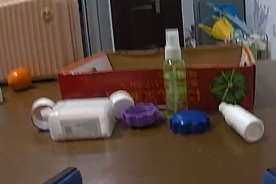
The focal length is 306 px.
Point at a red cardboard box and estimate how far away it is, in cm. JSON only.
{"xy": [132, 82], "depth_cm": 48.4}
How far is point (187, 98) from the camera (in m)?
0.454
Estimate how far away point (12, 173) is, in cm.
31.7
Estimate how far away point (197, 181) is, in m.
0.291
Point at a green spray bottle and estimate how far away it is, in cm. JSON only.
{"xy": [174, 74], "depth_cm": 43.2}
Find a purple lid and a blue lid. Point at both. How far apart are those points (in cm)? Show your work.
Purple lid: at (140, 115), depth ≈ 42.3 cm
Blue lid: at (189, 121), depth ≈ 39.7 cm
Offset in the image plane ≈ 6.7 cm
Depth offset = 42.3 − 39.7 = 2.6 cm
Total distance = √(offset in the image plane² + depth offset²) = √(6.7² + 2.6²) = 7.2 cm
